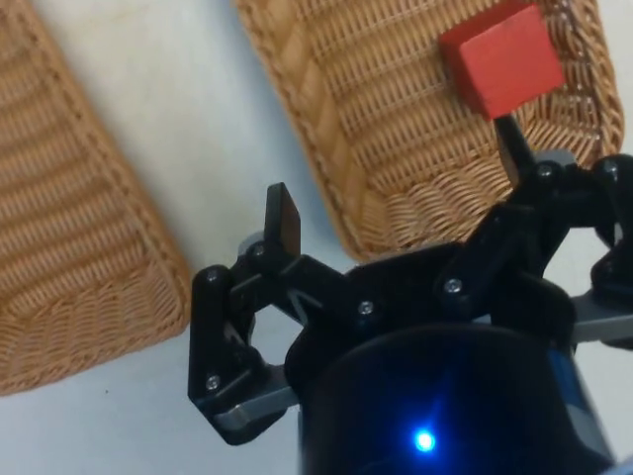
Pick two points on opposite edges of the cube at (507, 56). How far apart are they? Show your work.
Physical size: about 6.6 cm
Edges: (453, 84), (549, 35)
Size in the image = sqrt((549 - 453)^2 + (84 - 35)^2) = 108 px
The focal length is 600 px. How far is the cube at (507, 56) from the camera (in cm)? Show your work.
Depth = focal length * physical size / size in the image = 600 * 6.6 / 108 = 36.7 cm
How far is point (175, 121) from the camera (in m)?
0.423
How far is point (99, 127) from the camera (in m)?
0.370
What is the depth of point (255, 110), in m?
0.422
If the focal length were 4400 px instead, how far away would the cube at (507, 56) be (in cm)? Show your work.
Depth = focal length * physical size / size in the image = 4400 * 6.6 / 108 = 268.9 cm
